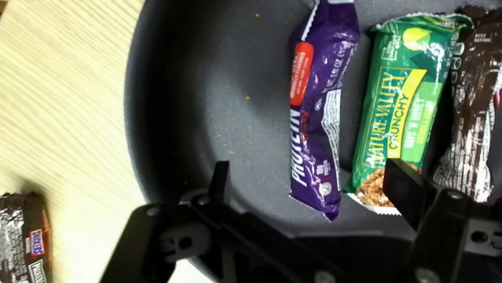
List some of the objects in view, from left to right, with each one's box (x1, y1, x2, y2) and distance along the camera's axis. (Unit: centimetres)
1. brown candy bar: [0, 193, 52, 283]; 25.6 cm
2. black frying pan: [125, 0, 467, 238]; 20.4 cm
3. purple protein bar: [290, 0, 360, 220]; 15.8 cm
4. brown candy bar: [433, 6, 502, 202]; 16.4 cm

